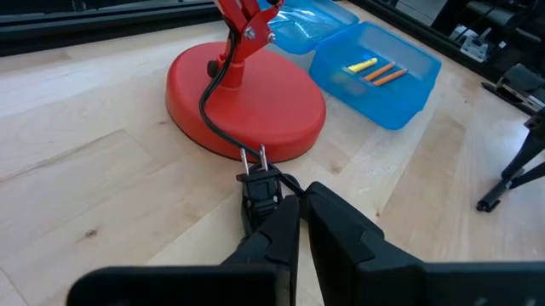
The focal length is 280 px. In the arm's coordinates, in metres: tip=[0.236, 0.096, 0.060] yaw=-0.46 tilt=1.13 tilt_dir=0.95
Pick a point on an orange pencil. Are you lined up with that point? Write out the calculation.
Orange pencil: at (396, 75)
Where the gripper would land if it went straight down: (250, 272)
Offset right in the picture ≈ 0.200 m
Offset up in the picture ≈ 0.308 m
Picture right, in the arm's axes = (cos(yaw), sin(yaw)) = (cos(-0.46), sin(-0.46)) = (0.896, -0.444)
Picture up, in the arm's axes = (-sin(yaw), cos(yaw)) = (0.444, 0.896)
Move = offset right × picture right + offset up × picture up = 0.200 × (0.896, -0.444) + 0.308 × (0.444, 0.896) = (0.316, 0.187) m
New position = tip + move = (0.236, 0.096) + (0.316, 0.187) = (0.552, 0.283) m
Distance to move = √(0.316² + 0.187²) = 0.367 m
Lined up (within 0.02 m)? 0.367 ≥ 0.02, so no
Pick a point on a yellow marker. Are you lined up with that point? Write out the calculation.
Yellow marker: at (364, 65)
Where the gripper would land if it went straight down: (250, 272)
Offset right in the picture ≈ 0.144 m
Offset up in the picture ≈ 0.304 m
Picture right, in the arm's axes = (cos(yaw), sin(yaw)) = (cos(-0.46), sin(-0.46)) = (0.896, -0.444)
Picture up, in the arm's axes = (-sin(yaw), cos(yaw)) = (0.444, 0.896)
Move = offset right × picture right + offset up × picture up = 0.144 × (0.896, -0.444) + 0.304 × (0.444, 0.896) = (0.264, 0.208) m
New position = tip + move = (0.236, 0.096) + (0.264, 0.208) = (0.500, 0.304) m
Distance to move = √(0.264² + 0.208²) = 0.336 m
Lined up (within 0.02 m)? 0.336 ≥ 0.02, so no
